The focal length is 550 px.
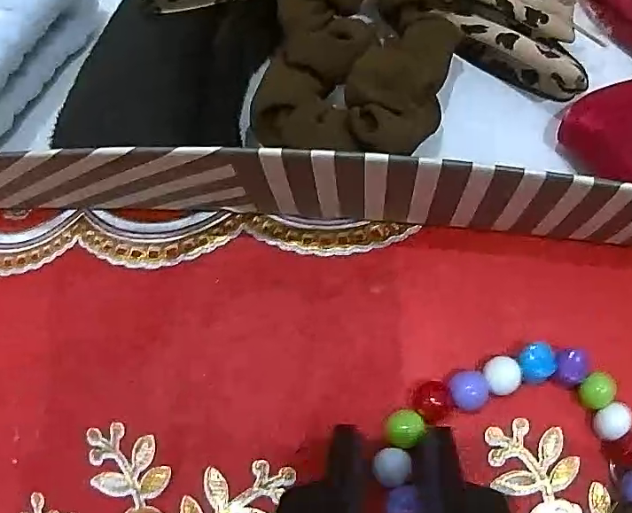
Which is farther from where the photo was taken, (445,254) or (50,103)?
(50,103)

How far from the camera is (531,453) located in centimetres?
12.2

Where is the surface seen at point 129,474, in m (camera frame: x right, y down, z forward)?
(-0.050, 0.055, 0.129)

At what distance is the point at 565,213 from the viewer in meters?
0.122

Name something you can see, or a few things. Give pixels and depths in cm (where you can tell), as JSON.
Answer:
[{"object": "multicoloured bead bracelet", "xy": [536, 361]}, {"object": "striped tray", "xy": [306, 174], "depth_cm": 12.0}]

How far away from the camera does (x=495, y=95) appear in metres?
0.157

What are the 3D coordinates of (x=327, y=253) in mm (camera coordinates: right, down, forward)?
(3, -1, 145)

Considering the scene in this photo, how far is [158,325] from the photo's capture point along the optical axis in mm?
142

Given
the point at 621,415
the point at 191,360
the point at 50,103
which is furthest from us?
the point at 50,103

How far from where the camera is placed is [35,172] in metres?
0.128

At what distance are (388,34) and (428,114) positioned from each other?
0.035m

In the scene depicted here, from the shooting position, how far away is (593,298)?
135 mm

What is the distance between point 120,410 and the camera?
135 millimetres

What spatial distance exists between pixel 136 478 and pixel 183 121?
91 millimetres

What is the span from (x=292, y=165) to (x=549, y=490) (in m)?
0.099

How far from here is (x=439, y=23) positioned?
14.9 cm

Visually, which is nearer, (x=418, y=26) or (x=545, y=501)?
(x=545, y=501)

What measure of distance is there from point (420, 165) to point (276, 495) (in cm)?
8.4
